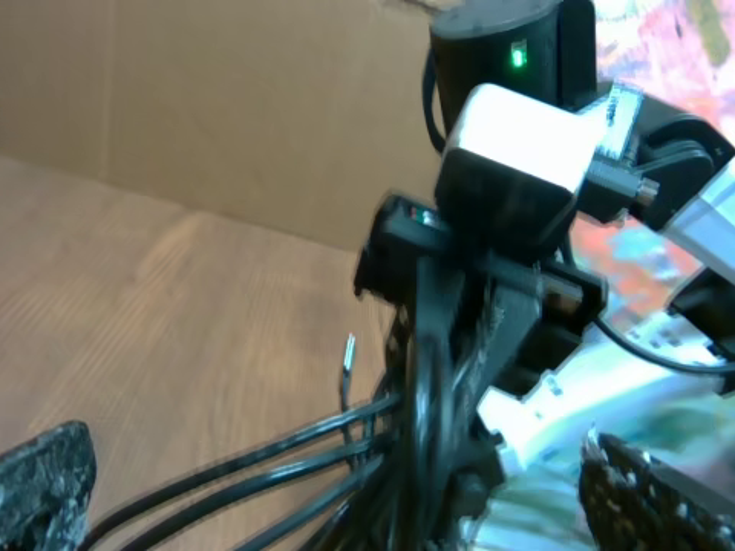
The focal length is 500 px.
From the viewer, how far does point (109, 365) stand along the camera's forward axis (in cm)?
55.8

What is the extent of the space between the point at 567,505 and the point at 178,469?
4.191 ft

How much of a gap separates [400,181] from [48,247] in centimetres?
56.8

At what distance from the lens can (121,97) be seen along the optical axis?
805mm

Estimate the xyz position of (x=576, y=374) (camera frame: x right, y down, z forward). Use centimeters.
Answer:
(17.5, 8.3, 42.5)

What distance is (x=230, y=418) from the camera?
554 mm

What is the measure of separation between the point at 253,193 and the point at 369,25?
34.4 centimetres

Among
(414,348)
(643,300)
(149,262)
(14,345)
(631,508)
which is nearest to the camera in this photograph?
(631,508)

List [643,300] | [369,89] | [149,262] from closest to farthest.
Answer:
[149,262] → [369,89] → [643,300]

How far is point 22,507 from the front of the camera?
7.1 centimetres

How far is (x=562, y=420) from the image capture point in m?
0.406

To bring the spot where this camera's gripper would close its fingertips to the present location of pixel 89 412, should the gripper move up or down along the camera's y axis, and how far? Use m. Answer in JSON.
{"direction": "down", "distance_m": 0.108}

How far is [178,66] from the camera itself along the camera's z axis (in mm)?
781

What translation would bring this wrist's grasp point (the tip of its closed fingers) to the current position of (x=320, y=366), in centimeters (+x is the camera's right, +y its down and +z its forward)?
(-5.9, 9.0, 57.9)

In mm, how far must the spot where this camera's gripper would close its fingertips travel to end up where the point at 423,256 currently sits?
120

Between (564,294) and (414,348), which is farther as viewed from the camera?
(564,294)

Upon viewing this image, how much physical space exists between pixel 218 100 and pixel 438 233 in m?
0.715

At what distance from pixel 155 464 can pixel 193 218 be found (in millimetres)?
509

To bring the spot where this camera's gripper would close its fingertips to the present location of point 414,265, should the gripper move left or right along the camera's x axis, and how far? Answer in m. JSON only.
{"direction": "right", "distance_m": 0.025}

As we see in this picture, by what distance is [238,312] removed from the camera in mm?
710

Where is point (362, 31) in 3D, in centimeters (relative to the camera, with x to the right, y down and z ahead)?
(-0.9, -37.4, 76.1)

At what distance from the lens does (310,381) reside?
25.31 inches

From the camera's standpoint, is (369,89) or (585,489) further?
(369,89)

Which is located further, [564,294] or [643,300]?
[643,300]

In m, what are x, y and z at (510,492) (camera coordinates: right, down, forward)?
(0.392, 0.596, 1.381)

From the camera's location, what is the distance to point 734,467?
1346mm

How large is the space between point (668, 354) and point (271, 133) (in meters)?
0.666
